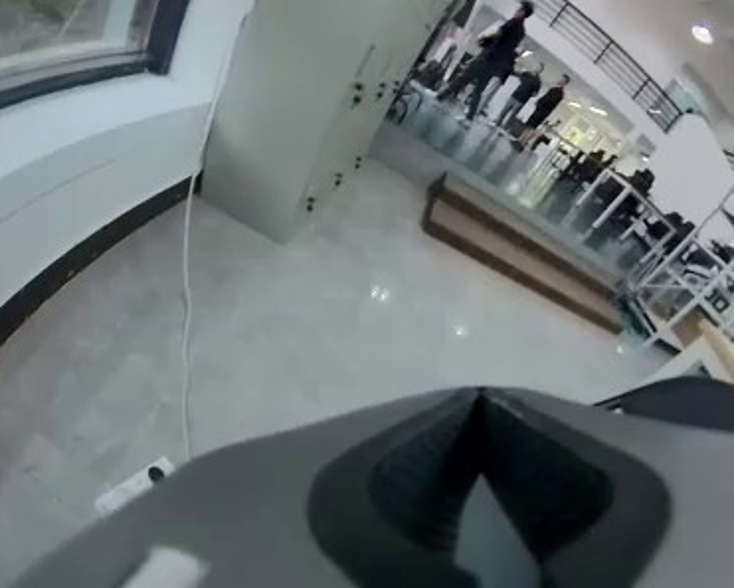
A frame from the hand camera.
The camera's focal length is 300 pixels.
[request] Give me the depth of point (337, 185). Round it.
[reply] 139 cm
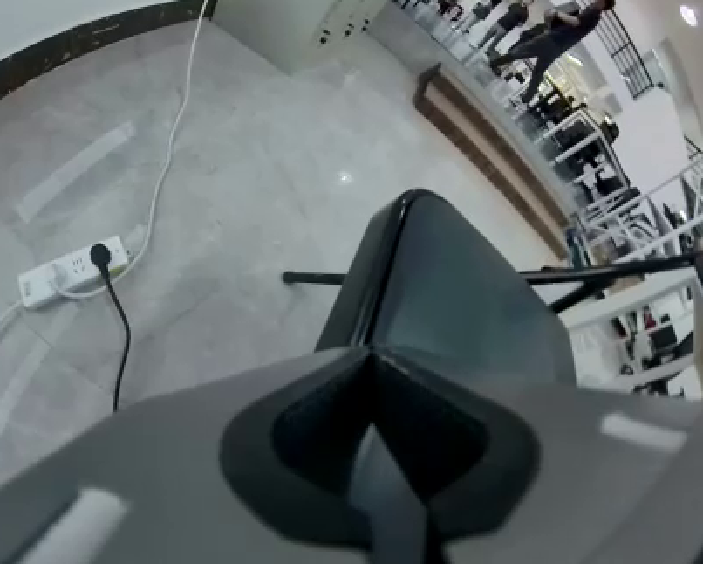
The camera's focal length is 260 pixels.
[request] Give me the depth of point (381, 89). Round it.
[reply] 114 cm
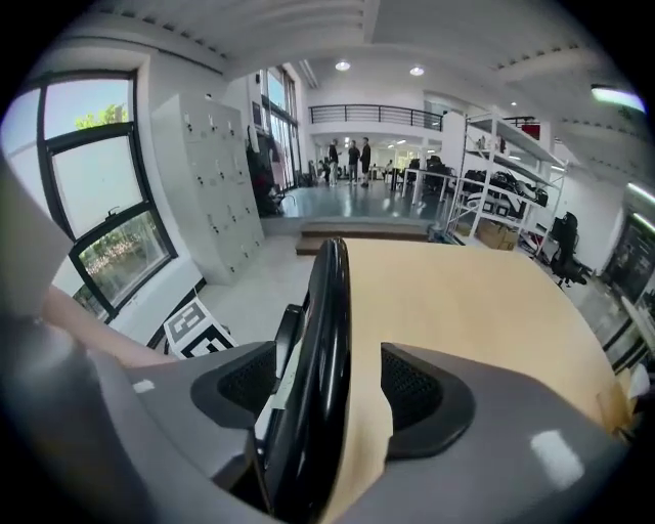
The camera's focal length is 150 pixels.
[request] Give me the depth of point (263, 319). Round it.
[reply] 119 cm
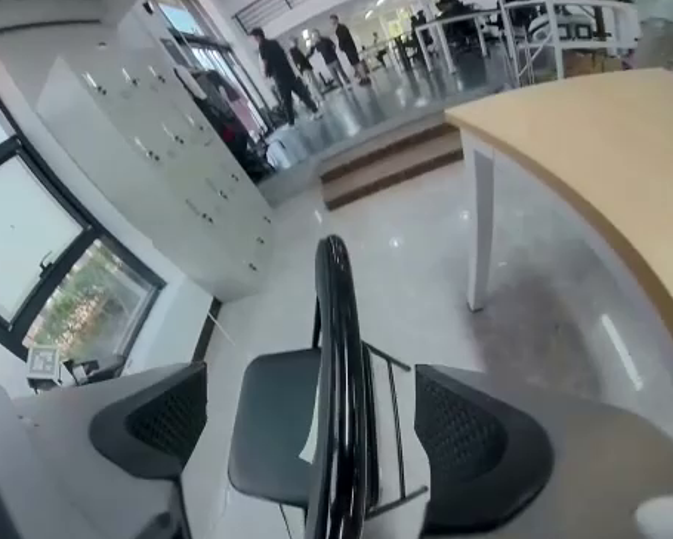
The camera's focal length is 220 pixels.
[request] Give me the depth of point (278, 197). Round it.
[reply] 237 cm
